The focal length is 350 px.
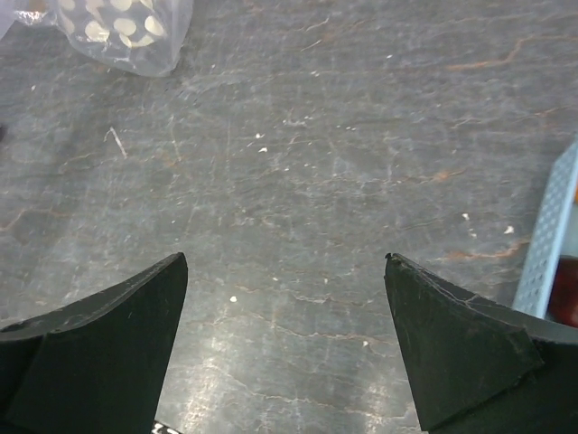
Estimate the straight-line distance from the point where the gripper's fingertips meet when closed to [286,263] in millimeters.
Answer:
275

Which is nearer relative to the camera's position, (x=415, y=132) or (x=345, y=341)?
(x=345, y=341)

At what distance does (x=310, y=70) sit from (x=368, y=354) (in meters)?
0.393

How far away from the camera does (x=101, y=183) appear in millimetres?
510

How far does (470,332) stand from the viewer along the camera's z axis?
79 mm

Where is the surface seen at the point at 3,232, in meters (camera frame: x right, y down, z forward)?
(-0.417, 0.021, 0.509)

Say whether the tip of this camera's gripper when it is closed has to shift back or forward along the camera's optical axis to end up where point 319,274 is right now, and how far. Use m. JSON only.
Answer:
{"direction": "forward", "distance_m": 0.261}

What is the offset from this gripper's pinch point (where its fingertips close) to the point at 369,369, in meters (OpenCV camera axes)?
(0.087, 0.141, 0.217)

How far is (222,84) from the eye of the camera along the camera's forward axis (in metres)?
0.537

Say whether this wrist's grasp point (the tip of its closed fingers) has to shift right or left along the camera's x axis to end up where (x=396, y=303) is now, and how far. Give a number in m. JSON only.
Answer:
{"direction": "right", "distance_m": 0.043}

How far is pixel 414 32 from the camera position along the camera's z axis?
1.677 feet

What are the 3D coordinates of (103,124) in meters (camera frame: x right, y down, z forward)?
(-0.292, -0.147, 0.550)

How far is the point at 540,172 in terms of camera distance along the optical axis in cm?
40.9

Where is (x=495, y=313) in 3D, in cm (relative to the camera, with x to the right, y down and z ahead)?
(5.0, 2.3, 8.4)

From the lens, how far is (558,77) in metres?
0.448

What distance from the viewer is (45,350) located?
6.3cm

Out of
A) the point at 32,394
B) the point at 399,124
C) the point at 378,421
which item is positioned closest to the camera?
the point at 32,394

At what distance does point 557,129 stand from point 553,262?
21.9cm

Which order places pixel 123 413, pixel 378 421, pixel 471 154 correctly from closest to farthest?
pixel 123 413, pixel 378 421, pixel 471 154

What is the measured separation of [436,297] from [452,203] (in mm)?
353

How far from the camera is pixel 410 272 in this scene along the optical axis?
118 mm

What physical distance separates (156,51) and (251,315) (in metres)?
0.411

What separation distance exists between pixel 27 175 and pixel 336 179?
474 mm

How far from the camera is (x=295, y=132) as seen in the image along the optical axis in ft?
1.590

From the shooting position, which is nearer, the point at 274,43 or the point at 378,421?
the point at 378,421

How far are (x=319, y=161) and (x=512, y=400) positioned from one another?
411 millimetres

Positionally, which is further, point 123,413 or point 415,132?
point 415,132
